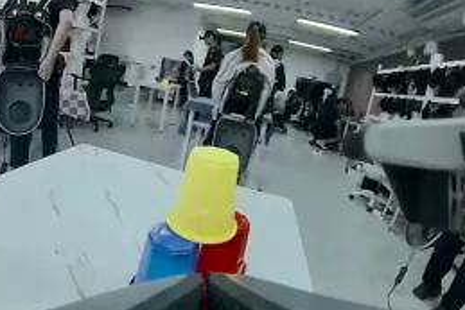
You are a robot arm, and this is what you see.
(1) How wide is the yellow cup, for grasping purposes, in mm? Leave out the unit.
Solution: 55
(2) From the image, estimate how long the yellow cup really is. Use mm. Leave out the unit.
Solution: 91
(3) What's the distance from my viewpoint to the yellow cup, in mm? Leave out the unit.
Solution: 248
